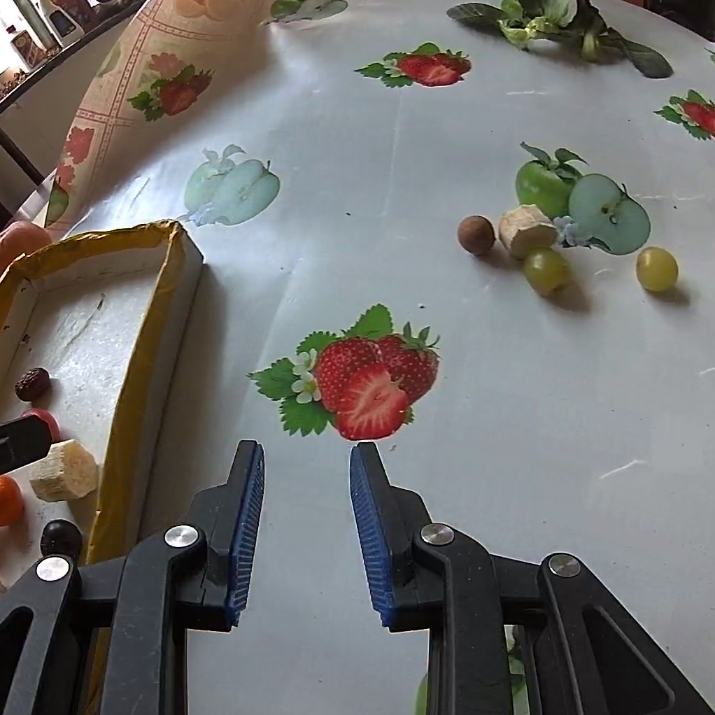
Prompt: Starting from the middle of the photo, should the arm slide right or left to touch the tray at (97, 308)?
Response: left

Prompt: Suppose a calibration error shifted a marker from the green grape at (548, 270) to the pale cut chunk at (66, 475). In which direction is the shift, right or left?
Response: left

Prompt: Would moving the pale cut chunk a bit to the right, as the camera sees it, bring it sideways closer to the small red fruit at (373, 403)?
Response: yes

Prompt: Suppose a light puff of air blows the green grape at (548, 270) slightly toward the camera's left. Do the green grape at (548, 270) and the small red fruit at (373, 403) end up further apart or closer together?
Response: closer together

